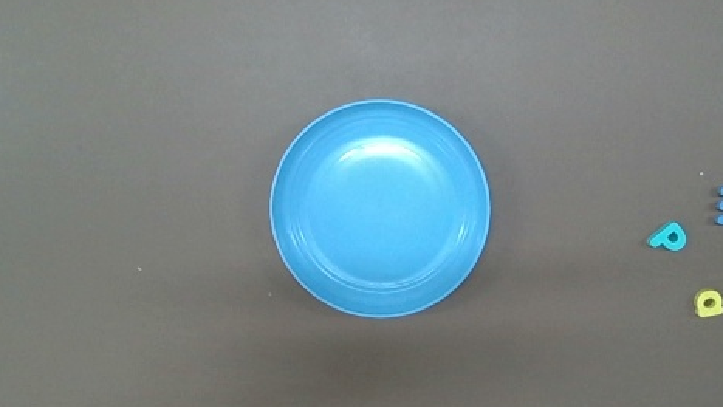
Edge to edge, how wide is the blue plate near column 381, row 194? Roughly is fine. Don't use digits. Eight inches
